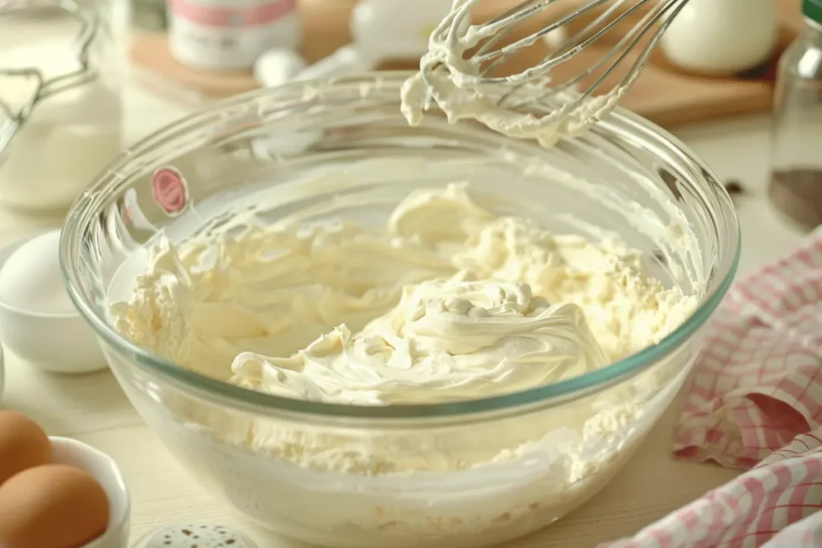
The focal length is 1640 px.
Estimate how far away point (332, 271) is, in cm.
68.3
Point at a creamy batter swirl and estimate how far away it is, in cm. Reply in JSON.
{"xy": [400, 303], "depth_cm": 64.5}
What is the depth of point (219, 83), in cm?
82.6
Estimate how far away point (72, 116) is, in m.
0.73
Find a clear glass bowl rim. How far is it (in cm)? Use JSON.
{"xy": [396, 411], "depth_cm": 50.6}
